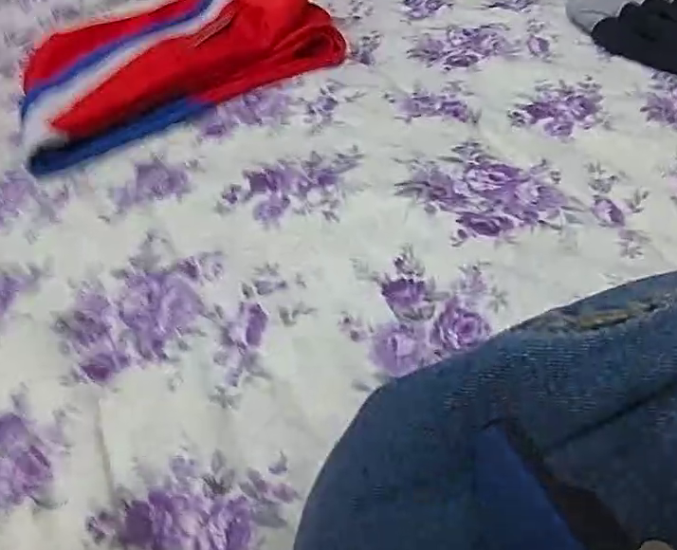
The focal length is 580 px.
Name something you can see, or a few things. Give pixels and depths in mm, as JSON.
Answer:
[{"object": "bed", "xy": [232, 242], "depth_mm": 235}]

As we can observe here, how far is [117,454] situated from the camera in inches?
6.54

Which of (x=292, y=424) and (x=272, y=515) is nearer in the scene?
(x=272, y=515)

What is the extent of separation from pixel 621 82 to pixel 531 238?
0.521ft

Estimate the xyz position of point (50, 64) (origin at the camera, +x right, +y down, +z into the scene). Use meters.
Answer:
(-0.206, -0.157, 0.371)

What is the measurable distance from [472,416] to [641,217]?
14.7 cm

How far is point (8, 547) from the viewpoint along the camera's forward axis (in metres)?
0.141

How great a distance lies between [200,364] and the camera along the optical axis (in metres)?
0.189

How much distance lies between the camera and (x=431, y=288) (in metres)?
0.198

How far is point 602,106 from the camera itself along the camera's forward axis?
27.9 centimetres

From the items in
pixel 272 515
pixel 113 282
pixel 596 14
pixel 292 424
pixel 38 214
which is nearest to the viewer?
pixel 272 515

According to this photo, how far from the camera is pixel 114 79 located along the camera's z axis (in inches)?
13.47

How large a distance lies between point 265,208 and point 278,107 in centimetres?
9.6

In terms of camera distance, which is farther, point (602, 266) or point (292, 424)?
point (602, 266)

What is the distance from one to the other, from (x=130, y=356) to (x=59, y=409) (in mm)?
32

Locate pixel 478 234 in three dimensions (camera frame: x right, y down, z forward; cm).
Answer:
(5.3, -1.5, 21.4)

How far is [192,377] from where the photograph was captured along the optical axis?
18.6cm

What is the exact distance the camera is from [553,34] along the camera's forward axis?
354 millimetres
